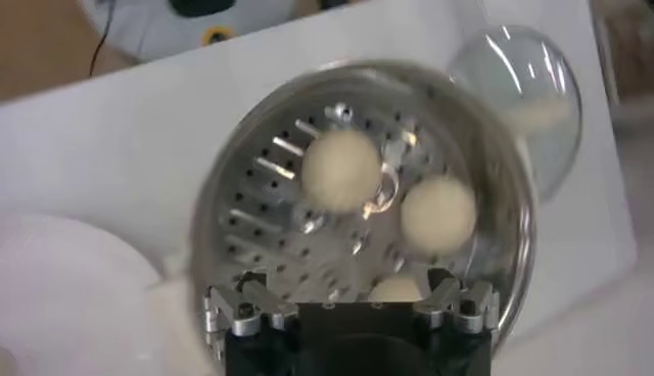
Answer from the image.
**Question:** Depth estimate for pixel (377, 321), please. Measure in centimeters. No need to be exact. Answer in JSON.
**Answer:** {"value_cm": 15}

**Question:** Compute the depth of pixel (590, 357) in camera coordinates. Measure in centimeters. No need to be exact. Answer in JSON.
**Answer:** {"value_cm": 49}

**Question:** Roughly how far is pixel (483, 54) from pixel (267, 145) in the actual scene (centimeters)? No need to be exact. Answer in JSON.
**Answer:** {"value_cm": 42}

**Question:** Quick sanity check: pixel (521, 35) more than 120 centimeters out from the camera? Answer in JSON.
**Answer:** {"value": false}

